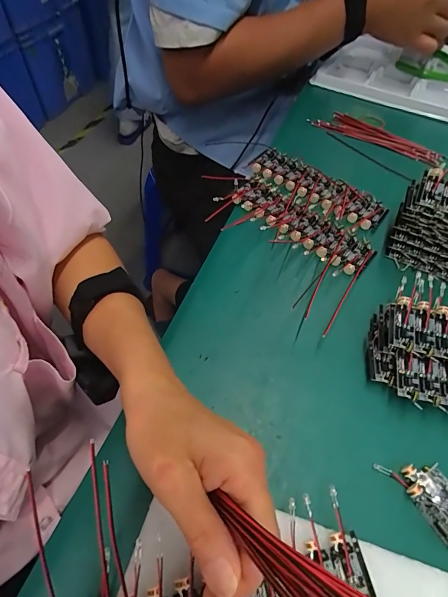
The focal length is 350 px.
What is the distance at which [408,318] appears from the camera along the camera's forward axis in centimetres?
27.9

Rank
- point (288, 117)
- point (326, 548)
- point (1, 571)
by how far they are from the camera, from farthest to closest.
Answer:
point (288, 117) → point (1, 571) → point (326, 548)

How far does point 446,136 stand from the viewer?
50.5 centimetres

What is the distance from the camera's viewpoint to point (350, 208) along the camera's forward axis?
383mm

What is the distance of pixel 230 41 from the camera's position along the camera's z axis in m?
0.460

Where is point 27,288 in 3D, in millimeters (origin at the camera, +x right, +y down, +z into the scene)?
(-140, -7, 247)

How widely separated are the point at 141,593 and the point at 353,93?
24.40 inches

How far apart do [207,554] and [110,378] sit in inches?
6.63

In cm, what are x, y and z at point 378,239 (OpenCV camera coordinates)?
(15.9, -6.1, 35.7)

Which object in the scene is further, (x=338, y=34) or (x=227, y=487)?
(x=338, y=34)

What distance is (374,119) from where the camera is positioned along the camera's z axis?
0.489m

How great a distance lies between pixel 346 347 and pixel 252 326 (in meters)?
0.082

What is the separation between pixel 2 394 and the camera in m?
0.209

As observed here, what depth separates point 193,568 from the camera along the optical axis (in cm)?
20.1

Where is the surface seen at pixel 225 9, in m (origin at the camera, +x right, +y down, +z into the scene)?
(0.002, -0.357, 0.430)

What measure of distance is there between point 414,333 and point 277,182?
222 mm

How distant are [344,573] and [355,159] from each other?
43.8 cm

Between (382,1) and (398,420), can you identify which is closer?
(398,420)

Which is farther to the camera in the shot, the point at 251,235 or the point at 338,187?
the point at 338,187

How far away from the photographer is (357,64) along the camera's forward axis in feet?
1.863

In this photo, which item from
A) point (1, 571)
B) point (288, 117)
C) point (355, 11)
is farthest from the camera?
point (288, 117)

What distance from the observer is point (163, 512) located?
0.220 metres

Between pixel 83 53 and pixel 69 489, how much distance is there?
1.978 meters
